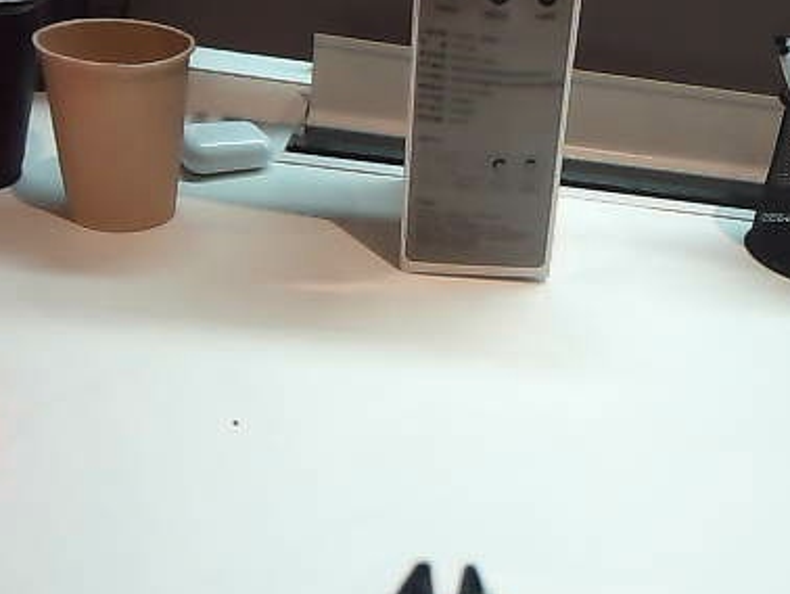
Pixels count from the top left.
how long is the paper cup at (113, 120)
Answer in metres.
0.110 m

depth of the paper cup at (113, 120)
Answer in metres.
0.457 m

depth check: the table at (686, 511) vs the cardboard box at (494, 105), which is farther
the cardboard box

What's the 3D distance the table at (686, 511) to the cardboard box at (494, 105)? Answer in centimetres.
20.7 cm

